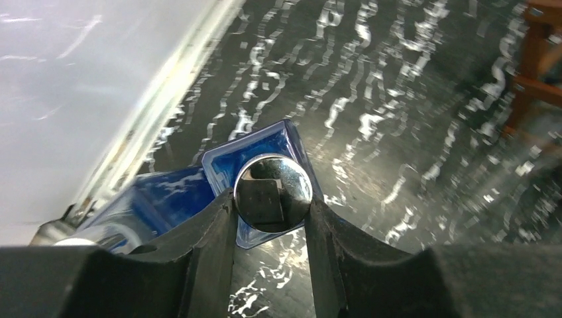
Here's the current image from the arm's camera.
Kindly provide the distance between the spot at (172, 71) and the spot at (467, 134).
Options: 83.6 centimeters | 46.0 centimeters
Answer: 46.0 centimeters
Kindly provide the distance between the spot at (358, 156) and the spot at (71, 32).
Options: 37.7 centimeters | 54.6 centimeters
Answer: 37.7 centimeters
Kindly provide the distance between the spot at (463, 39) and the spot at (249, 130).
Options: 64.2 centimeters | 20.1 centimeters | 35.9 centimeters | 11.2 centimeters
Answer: 35.9 centimeters
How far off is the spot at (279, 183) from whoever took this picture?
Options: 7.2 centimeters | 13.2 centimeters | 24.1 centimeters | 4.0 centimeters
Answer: 13.2 centimeters
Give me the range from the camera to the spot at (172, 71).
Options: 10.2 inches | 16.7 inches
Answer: 16.7 inches
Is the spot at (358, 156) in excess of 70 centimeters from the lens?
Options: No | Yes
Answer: No
